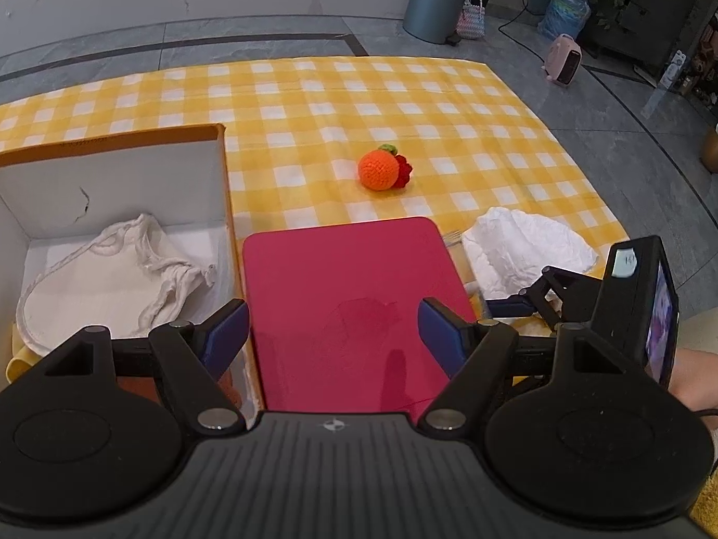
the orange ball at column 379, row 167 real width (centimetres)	4.0
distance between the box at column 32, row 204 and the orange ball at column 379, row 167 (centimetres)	32.4
